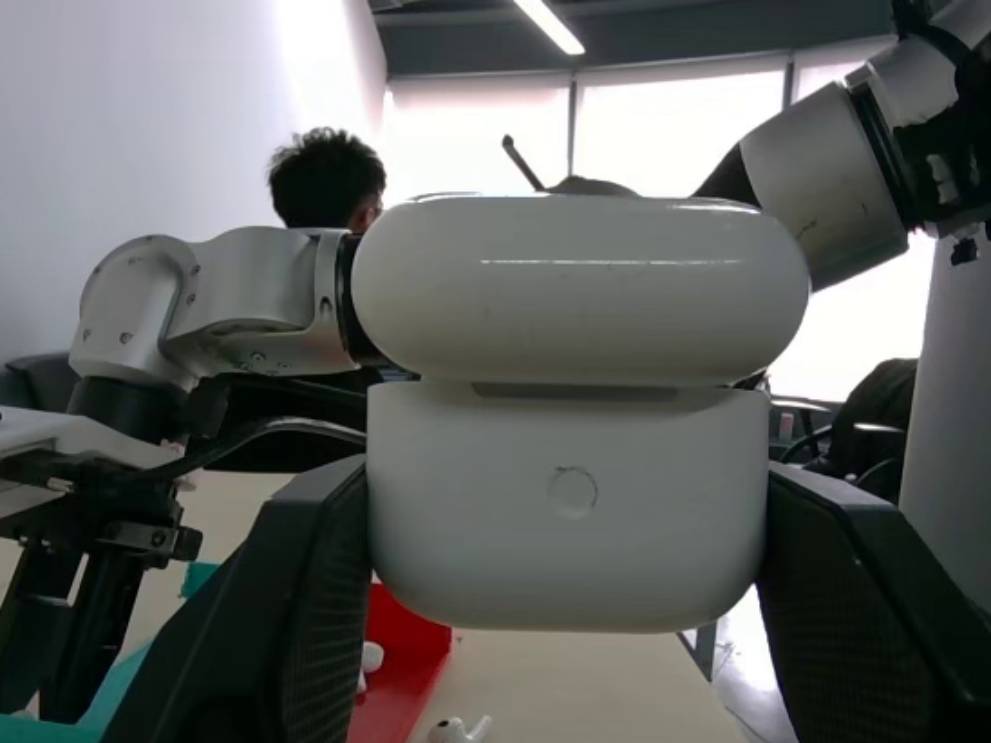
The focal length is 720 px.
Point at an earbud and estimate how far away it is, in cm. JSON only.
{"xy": [451, 742], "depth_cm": 34.0}
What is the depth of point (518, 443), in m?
0.085
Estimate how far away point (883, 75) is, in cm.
25.1
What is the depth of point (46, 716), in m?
0.269
